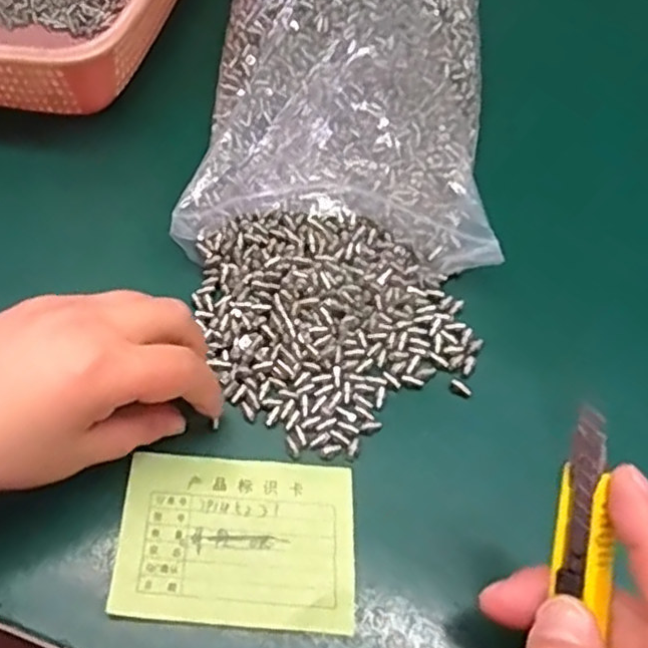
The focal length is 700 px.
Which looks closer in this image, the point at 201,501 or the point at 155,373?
the point at 155,373

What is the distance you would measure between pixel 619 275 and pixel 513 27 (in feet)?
0.89

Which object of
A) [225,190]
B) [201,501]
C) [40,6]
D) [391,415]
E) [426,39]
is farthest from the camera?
[391,415]

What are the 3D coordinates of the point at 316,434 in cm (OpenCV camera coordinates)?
(-0.5, 4.9, 32.7)

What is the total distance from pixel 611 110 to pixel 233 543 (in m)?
0.60

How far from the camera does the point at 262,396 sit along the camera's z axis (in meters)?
0.33

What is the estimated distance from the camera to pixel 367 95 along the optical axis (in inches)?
16.58

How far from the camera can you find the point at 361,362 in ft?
1.14

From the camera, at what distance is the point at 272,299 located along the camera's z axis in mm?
352

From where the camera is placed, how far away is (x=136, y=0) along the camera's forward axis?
37.6 cm

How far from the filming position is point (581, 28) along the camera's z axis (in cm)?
68.9

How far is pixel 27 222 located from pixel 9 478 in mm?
276

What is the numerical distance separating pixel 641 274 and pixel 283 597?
1.914 ft

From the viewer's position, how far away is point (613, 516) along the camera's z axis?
24.0cm

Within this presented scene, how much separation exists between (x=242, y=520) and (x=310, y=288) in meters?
0.11

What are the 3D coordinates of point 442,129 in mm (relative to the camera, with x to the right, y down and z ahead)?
(66, -112, 407)

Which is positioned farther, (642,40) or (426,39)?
(642,40)

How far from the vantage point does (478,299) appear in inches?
31.97

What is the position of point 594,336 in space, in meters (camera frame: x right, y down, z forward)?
(0.275, 0.008, 0.792)

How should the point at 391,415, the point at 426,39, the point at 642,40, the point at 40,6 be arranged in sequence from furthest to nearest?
the point at 391,415 → the point at 642,40 → the point at 40,6 → the point at 426,39

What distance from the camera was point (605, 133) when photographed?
0.72m

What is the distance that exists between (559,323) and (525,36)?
0.30 metres

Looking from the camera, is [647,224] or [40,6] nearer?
[40,6]
